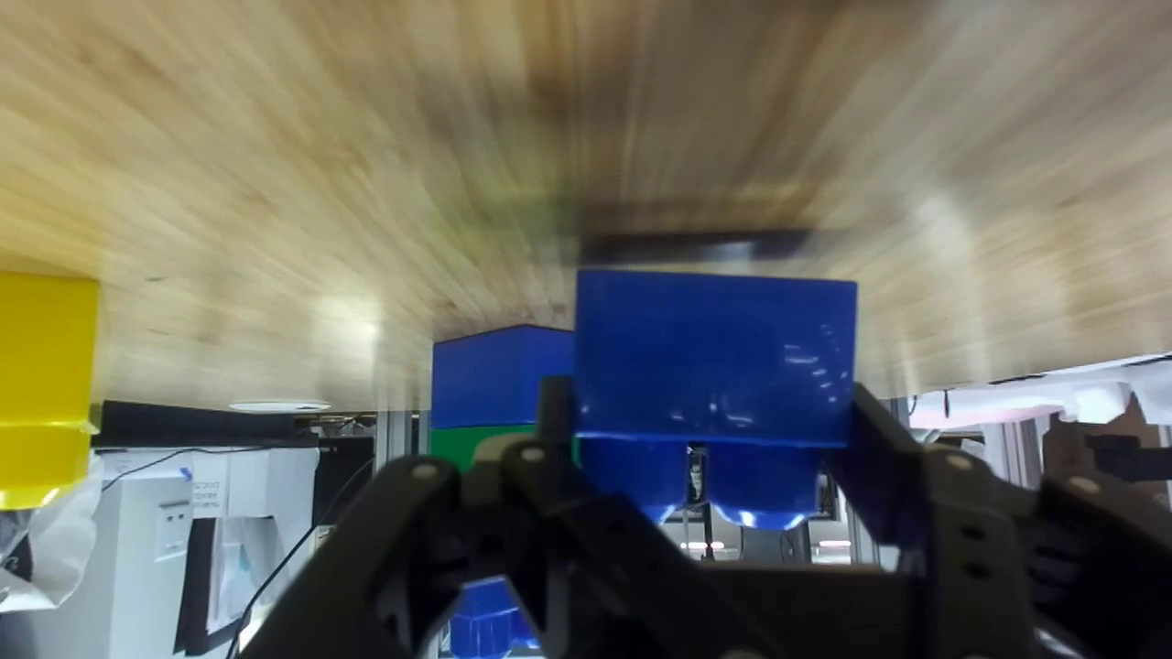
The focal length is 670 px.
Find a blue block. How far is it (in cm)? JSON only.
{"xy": [714, 355], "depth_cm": 14.3}
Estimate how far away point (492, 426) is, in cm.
26.1
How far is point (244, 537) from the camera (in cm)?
123.8
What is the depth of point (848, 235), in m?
0.151
